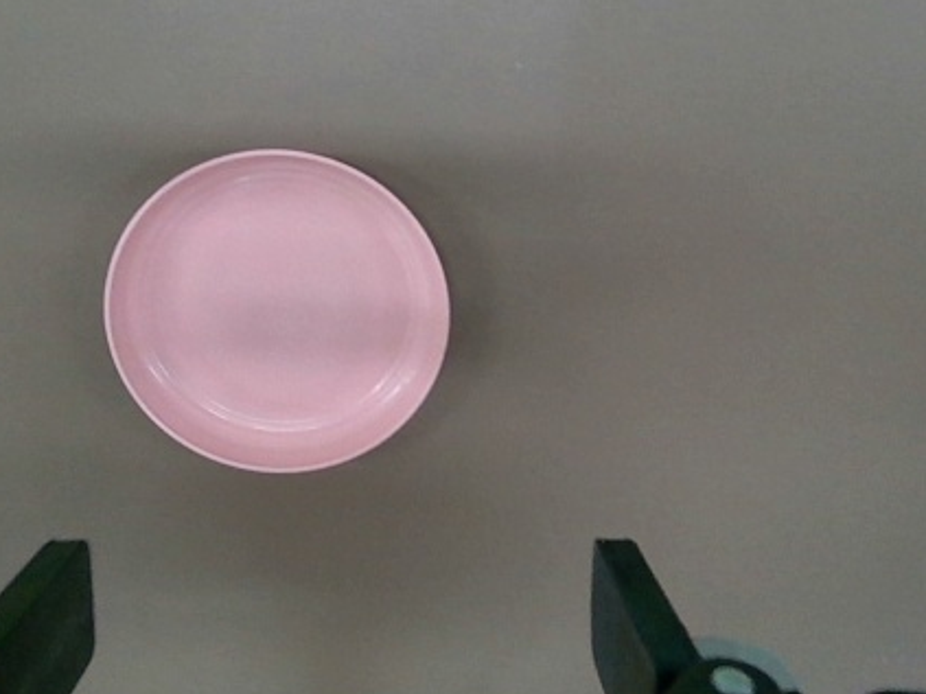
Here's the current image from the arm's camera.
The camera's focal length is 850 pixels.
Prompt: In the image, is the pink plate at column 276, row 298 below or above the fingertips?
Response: above

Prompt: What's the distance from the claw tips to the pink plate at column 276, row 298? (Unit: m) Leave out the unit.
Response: 0.354

